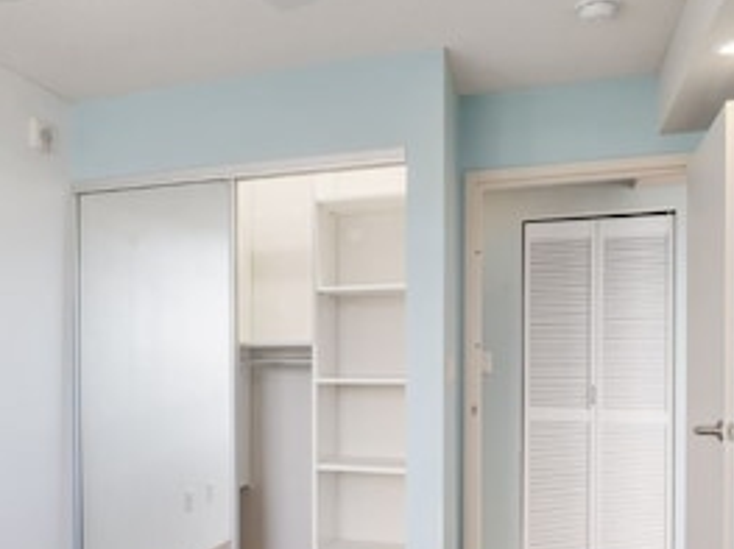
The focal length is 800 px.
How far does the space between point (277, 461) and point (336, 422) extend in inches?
14.0

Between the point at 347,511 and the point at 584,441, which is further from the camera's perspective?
the point at 584,441

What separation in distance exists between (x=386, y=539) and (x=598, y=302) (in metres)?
1.77

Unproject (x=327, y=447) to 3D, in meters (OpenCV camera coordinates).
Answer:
(-0.20, 0.81, 3.68)

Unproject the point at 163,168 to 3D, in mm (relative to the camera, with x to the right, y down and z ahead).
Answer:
(-907, -462, 3452)

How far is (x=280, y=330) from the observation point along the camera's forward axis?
12.7 ft

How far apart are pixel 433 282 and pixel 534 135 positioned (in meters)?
1.00

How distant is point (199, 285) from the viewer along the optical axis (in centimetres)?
339

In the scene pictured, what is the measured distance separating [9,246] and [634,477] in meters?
3.42

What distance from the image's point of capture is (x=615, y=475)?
454cm

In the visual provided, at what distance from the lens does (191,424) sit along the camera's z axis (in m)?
3.41

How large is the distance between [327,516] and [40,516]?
4.31 feet

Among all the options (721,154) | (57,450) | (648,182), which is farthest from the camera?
(648,182)

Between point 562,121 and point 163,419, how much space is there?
7.12 ft

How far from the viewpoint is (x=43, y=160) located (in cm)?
332

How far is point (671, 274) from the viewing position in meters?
4.56

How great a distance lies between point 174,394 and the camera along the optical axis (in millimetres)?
3461

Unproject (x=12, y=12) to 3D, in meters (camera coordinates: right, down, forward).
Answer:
(-1.21, -0.89, 2.61)

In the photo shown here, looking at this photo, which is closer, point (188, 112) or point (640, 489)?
point (188, 112)

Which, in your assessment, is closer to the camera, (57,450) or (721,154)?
(721,154)

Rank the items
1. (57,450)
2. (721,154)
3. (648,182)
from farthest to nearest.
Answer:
(648,182) → (57,450) → (721,154)

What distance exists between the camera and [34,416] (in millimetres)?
3148

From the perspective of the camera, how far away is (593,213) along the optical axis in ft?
15.2
